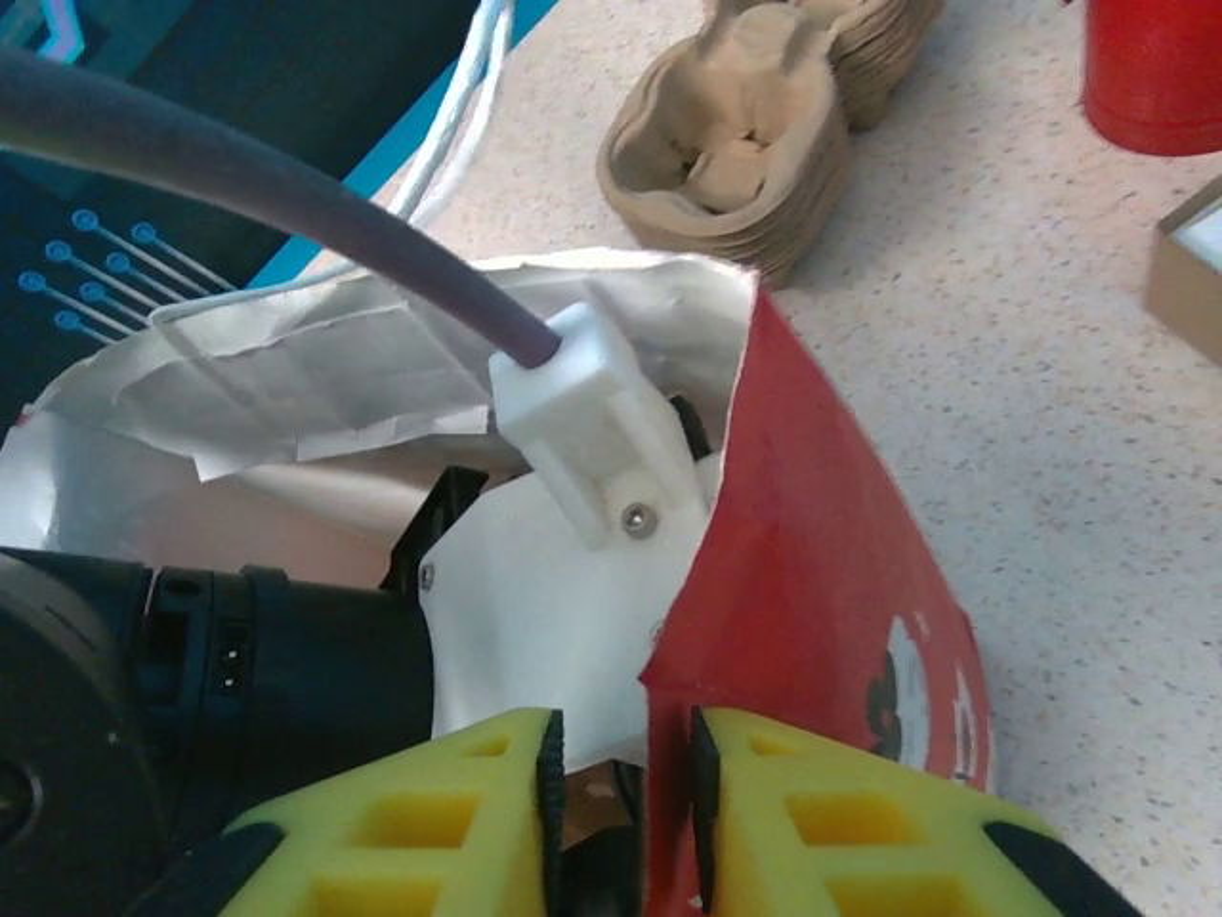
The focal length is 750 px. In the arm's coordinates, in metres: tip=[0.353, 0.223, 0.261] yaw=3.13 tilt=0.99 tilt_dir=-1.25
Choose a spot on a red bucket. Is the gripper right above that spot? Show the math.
Red bucket: at (1152, 52)
Where the gripper would land: (666, 751)
Error right in the picture ≈ 0.147 m
Error up in the picture ≈ 0.268 m
Picture right, in the arm's axes = (cos(yaw), sin(yaw)) = (cos(3.13), sin(3.13)) = (-1.000, 0.012)
Picture up, in the arm's axes = (-sin(yaw), cos(yaw)) = (-0.012, -1.000)
Move = error right * picture right + error up * picture up = 0.147 * (-1.000, 0.012) + 0.268 * (-0.012, -1.000) = (-0.150, -0.266) m
Goal = tip + move = (0.353, 0.223) + (-0.150, -0.266) = (0.203, -0.043) m
Distance to move = sqrt((-0.150)^2 + (-0.266)^2) = 0.305 m
Lined up (within 0.02 m)? 0.305 >= 0.02, so no
